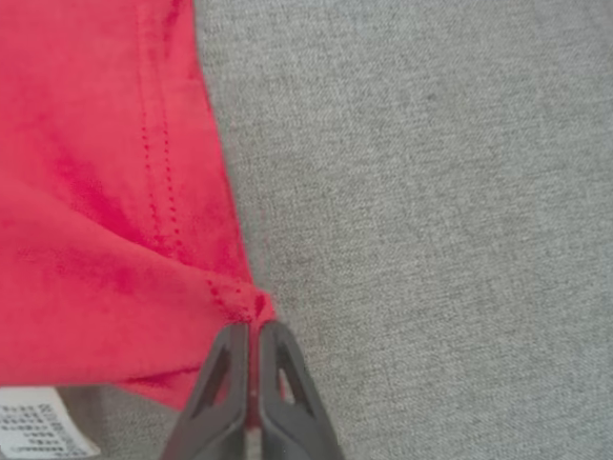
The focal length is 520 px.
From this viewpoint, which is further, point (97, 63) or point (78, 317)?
point (97, 63)

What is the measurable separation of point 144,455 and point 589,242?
13.4cm

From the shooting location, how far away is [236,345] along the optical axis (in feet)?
0.312

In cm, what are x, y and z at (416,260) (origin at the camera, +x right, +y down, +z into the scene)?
(3.0, 0.8, 14.3)

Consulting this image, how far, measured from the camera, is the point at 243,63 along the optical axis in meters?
0.158

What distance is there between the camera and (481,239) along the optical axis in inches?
5.77

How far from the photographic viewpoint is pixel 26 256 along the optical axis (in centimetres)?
13.1

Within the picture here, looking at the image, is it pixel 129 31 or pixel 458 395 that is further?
pixel 129 31

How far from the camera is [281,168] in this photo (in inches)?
5.83

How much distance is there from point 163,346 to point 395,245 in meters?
0.068

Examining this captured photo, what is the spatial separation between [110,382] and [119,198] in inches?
2.00

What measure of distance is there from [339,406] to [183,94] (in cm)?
9.8

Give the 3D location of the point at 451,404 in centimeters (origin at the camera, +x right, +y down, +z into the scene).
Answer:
(3.8, 4.6, 13.3)

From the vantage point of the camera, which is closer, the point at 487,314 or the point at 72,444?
the point at 72,444

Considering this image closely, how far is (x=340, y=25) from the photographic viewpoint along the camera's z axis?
0.165m

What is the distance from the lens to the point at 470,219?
0.485 ft

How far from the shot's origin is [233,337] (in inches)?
3.87
